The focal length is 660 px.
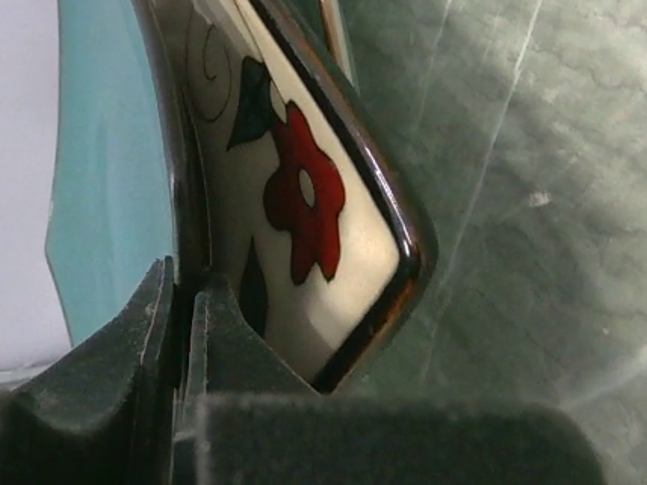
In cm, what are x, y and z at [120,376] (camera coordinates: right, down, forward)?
(-2.5, 1.7, 8.0)

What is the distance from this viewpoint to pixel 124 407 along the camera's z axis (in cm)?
6.7

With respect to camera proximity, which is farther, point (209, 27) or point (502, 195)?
point (209, 27)

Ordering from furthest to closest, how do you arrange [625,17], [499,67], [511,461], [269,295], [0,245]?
1. [0,245]
2. [269,295]
3. [499,67]
4. [625,17]
5. [511,461]

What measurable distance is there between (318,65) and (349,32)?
2.41 inches

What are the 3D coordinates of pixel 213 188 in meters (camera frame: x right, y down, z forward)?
(-0.030, -0.015, 0.175)

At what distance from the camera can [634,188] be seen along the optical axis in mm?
112

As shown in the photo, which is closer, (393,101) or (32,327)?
(393,101)

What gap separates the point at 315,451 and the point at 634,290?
0.097 metres

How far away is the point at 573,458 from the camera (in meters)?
0.035

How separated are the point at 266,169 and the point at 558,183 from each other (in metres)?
0.060

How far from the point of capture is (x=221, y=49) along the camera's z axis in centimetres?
15.6

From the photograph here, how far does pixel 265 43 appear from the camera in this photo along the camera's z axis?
5.12 inches

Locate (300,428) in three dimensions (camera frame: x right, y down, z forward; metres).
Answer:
(-0.001, 0.009, 0.033)

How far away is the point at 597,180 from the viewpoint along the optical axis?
118 mm

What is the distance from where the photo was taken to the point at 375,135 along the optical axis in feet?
0.358

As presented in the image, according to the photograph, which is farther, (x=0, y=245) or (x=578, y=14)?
(x=0, y=245)

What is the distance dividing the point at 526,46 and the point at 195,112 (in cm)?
9.0

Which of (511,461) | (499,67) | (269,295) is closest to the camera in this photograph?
(511,461)

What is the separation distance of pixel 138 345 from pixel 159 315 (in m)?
0.013

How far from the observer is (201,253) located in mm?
141

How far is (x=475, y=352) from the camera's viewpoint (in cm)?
15.0

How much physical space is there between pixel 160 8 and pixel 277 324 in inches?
4.13
